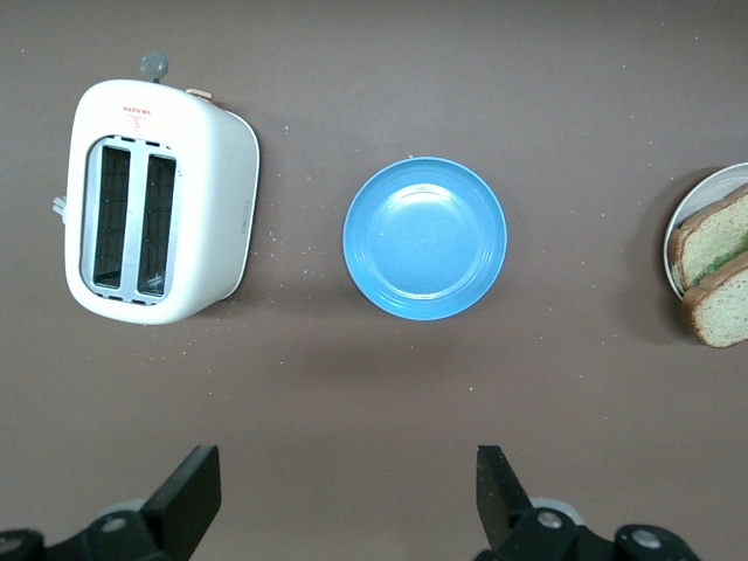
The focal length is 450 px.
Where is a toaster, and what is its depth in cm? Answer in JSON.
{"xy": [157, 209], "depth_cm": 42.5}
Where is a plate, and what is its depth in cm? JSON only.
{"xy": [424, 230], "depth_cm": 56.3}
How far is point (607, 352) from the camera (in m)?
0.600
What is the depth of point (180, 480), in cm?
12.6
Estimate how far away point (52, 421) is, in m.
0.620
